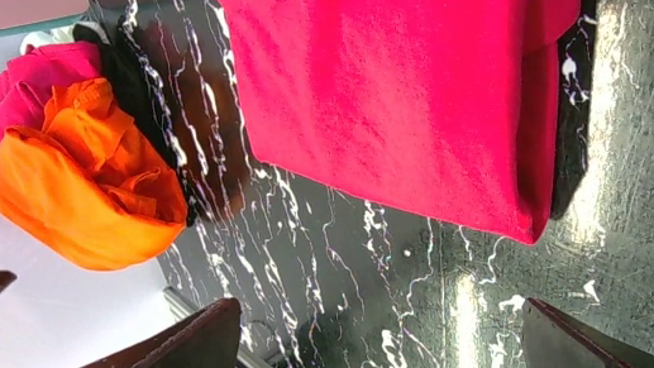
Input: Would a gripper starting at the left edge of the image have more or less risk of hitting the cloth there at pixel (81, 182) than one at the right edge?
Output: More.
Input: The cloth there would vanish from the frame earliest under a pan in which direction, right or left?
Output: Right.
